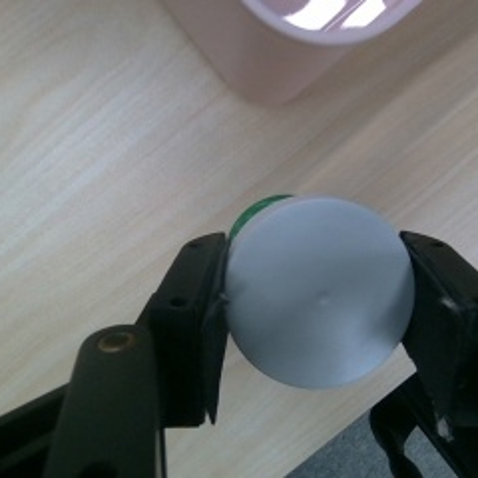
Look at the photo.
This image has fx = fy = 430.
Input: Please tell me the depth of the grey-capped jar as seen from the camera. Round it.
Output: Approximately 4 in
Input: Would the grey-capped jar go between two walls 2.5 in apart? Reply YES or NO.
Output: YES
